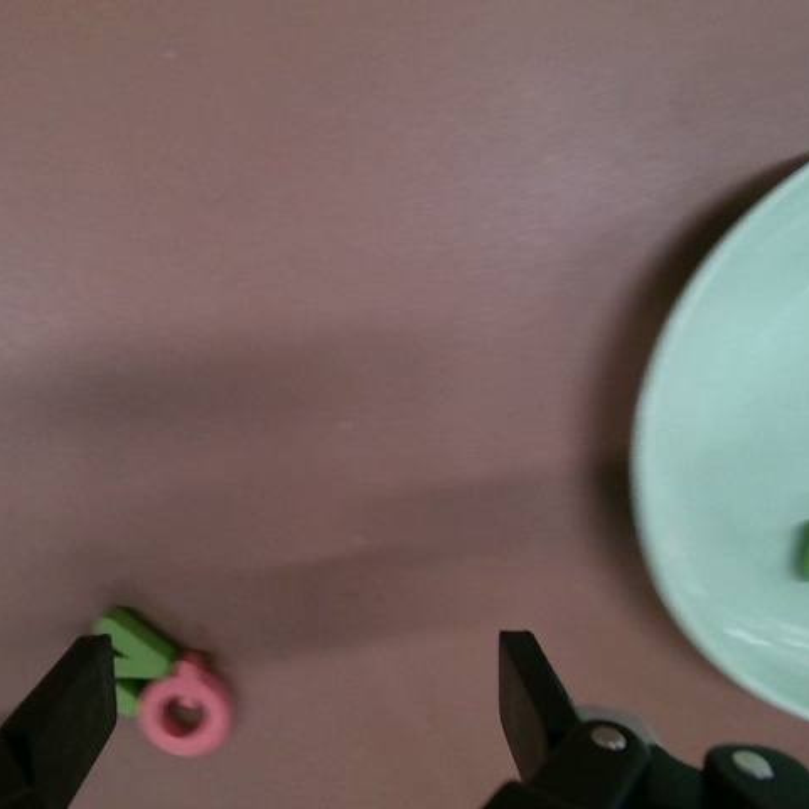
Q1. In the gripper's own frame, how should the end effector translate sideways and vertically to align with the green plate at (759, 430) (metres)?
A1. The gripper should go 0.147 m to the right and 0.046 m up.

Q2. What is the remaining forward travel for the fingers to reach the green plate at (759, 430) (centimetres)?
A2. The green plate at (759, 430): 5.4 cm.

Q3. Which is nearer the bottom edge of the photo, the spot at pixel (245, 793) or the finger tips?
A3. The spot at pixel (245, 793) is nearer the bottom of the photo than the finger tips.

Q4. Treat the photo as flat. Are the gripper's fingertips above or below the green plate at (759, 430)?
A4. In the photo, the gripper's fingertips are below the green plate at (759, 430).

